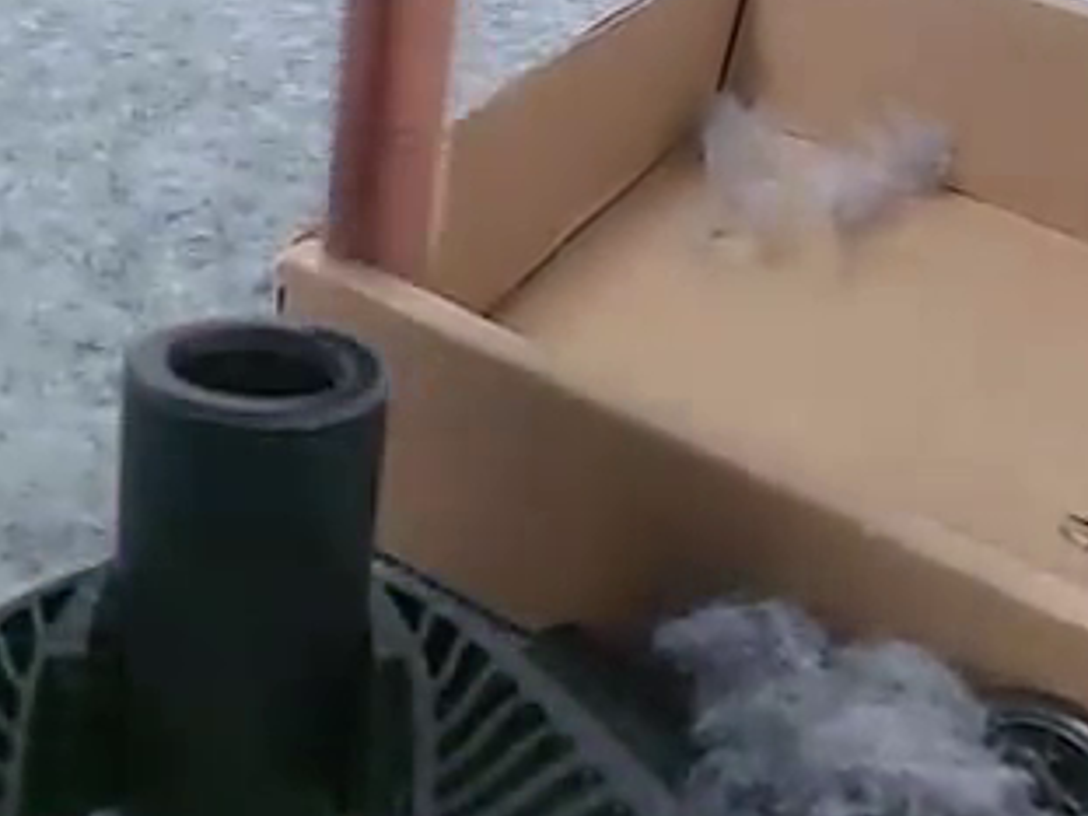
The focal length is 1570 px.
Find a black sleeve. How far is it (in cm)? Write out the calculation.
Location: (246, 534)
Edges: (110, 580), (369, 594)
Apparent span = √((369 - 110)² + (594 - 580)²) = 259 px
True span ≈ 1.9 cm
Distance from the camera = focal length × true span / apparent span = 1570 × 1.9 / 259 = 11.5 cm
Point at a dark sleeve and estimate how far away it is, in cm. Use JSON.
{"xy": [1054, 761], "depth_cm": 14.7}
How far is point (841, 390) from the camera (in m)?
0.247
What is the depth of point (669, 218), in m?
0.287
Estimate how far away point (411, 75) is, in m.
0.122
